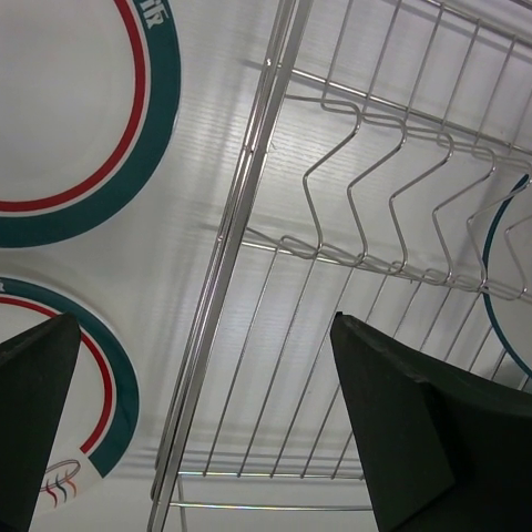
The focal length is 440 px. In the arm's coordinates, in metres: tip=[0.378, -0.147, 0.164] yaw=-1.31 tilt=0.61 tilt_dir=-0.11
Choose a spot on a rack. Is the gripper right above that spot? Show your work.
Rack: pixel (416, 108)
Going straight down, the gripper lands at: (155, 227)
Error right in the picture ≈ 0.185 m
Error up in the picture ≈ 0.076 m
Picture right, in the arm's axes = (cos(yaw), sin(yaw)) = (cos(-1.31), sin(-1.31)) = (0.258, -0.966)
Picture up, in the arm's axes = (-sin(yaw), cos(yaw)) = (0.966, 0.258)
Move = error right × picture right + error up × picture up = 0.185 × (0.258, -0.966) + 0.076 × (0.966, 0.258) = (0.121, -0.159) m
Goal = tip + move = (0.378, -0.147) + (0.121, -0.159) = (0.499, -0.306) m
Length of the move = √(0.121² + (-0.159)²) = 0.200 m
Lined up (within 0.02 m)? 0.200 ≥ 0.02, so no
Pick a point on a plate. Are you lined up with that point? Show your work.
Plate: pixel (20, 116)
Going straight down, the gripper lands at: (155, 227)
Error right in the picture ≈ -0.074 m
Error up in the picture ≈ 0.071 m
Picture right, in the arm's axes = (cos(yaw), sin(yaw)) = (cos(-1.31), sin(-1.31)) = (0.258, -0.966)
Picture up, in the arm's axes = (-sin(yaw), cos(yaw)) = (0.966, 0.258)
Move = error right × picture right + error up × picture up = -0.074 × (0.258, -0.966) + 0.071 × (0.966, 0.258) = (0.049, 0.090) m
Goal = tip + move = (0.378, -0.147) + (0.049, 0.090) = (0.427, -0.057) m
Length of the move = √(0.049² + 0.090²) = 0.102 m
Lined up (within 0.02 m)? 0.102 ≥ 0.02, so no
